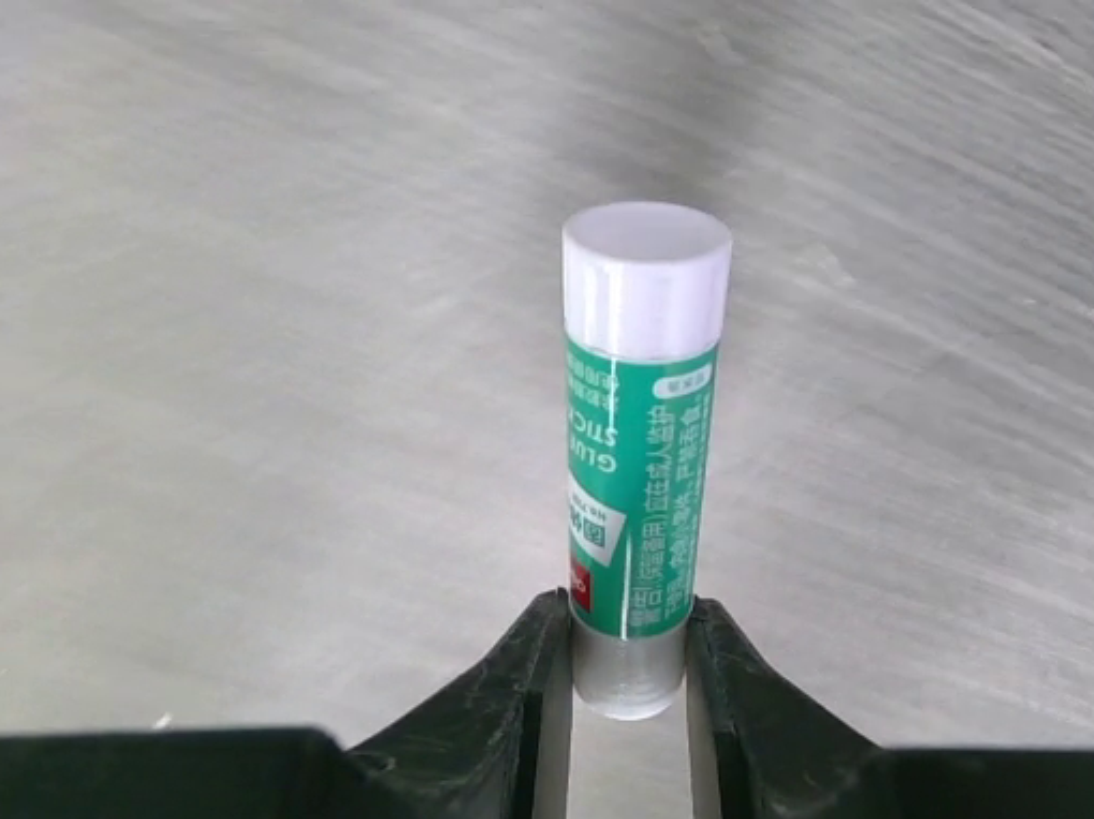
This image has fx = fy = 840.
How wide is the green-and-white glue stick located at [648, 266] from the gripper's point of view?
It measures about 1.8 cm.
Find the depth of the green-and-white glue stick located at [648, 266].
Approximately 9.2 cm.
